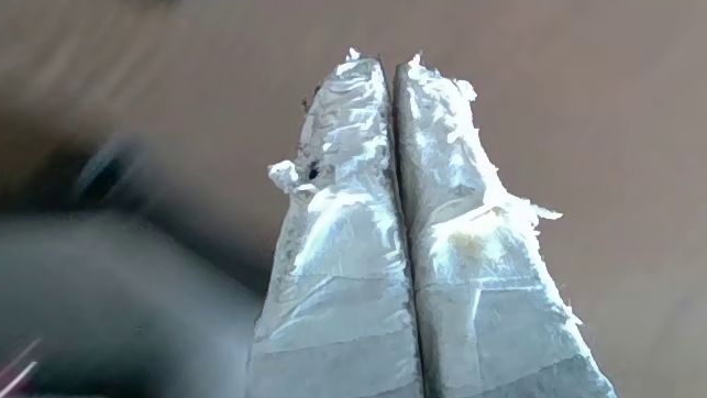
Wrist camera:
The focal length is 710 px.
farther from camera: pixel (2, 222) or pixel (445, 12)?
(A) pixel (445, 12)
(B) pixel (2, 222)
(A)
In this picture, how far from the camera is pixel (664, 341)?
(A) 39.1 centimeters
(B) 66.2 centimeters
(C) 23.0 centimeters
(B)
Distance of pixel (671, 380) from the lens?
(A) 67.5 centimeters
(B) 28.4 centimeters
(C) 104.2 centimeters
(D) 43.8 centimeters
(A)
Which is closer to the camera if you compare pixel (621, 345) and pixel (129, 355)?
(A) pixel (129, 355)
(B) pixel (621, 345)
(A)
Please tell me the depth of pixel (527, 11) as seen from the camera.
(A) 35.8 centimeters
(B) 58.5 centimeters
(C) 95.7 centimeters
(B)
